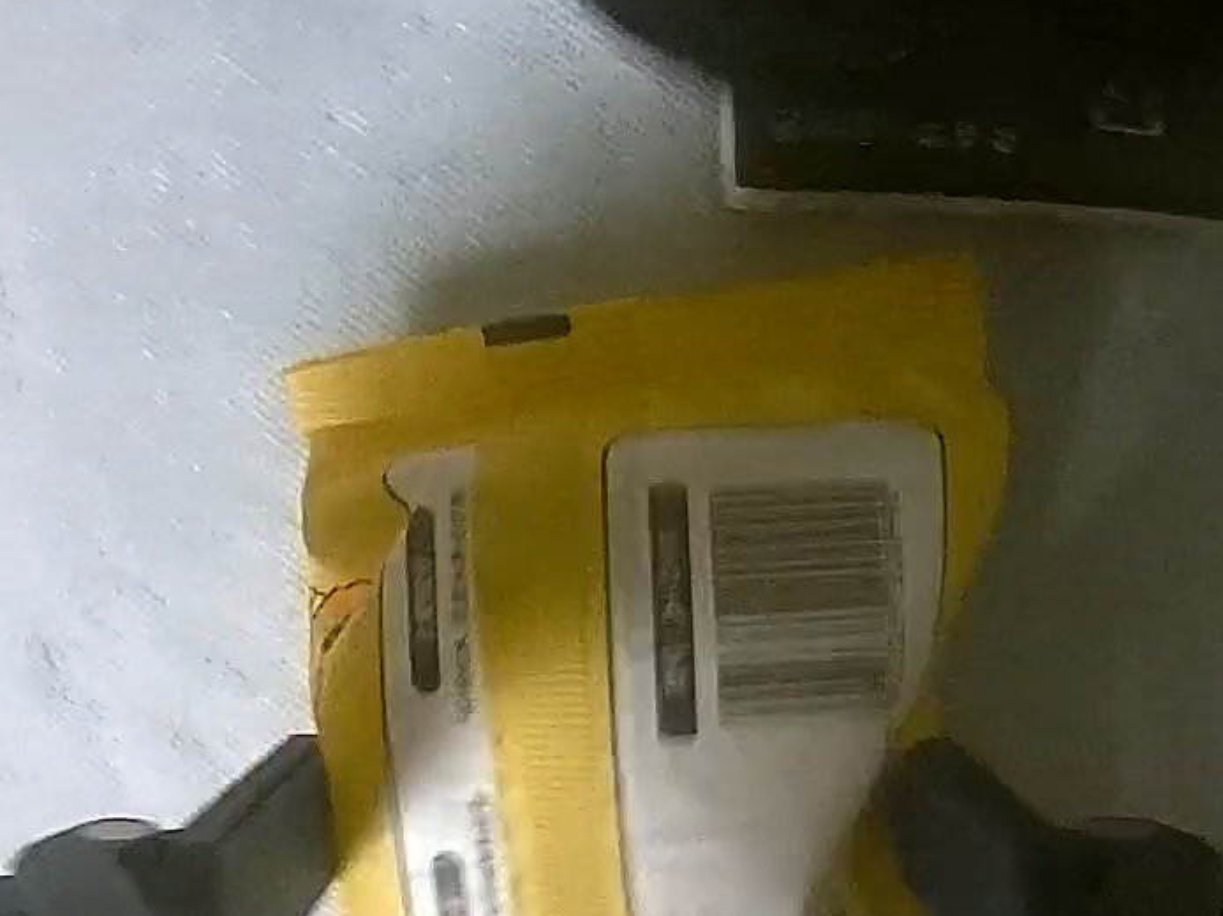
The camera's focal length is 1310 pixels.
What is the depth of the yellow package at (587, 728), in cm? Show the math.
Real span ≈ 5.8 cm
Opposite edges: (322, 750), (916, 701)
Span in the image = √((916 - 322)² + (750 - 701)²) = 596 px
Distance = focal length · real span / span in the image = 1310 · 5.8 / 596 = 12.7 cm
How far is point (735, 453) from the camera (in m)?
0.121
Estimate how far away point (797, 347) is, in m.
0.125
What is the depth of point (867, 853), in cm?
12.0
